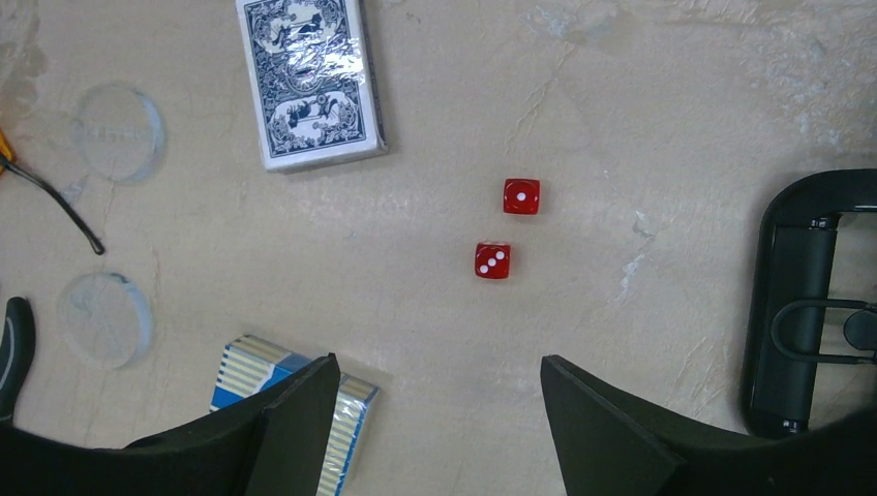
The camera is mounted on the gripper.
Lining my fingers up with the handle at (20, 330) takes a sideways move of twenty-eight centimetres to the left.
Measured along the approach axis, the fingertips are short of the red die at (491, 252) by eight centimetres.
From the hand's current position, the red die at (491, 252) is to the right.
